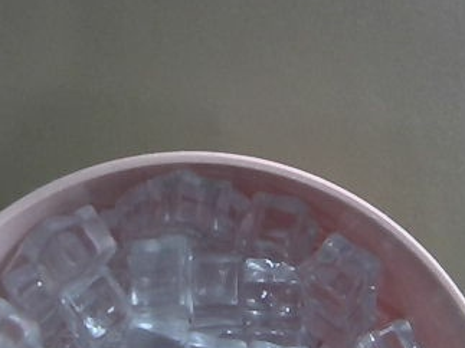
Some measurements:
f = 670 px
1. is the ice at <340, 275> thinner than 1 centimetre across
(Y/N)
N.
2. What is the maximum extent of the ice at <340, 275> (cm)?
4.0
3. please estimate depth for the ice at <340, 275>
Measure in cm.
25.0
